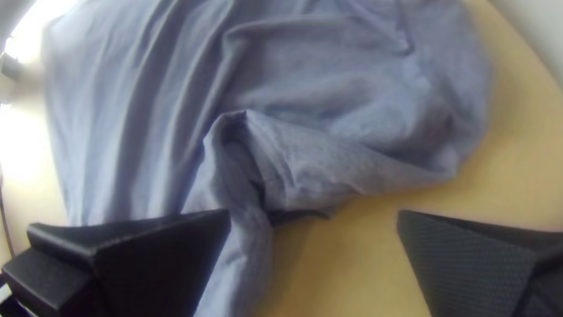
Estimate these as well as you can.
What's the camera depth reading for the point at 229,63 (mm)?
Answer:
229
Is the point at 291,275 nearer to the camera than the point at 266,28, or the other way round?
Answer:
point at 291,275
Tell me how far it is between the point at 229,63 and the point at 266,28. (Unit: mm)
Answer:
50
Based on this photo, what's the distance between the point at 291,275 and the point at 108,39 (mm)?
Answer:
345
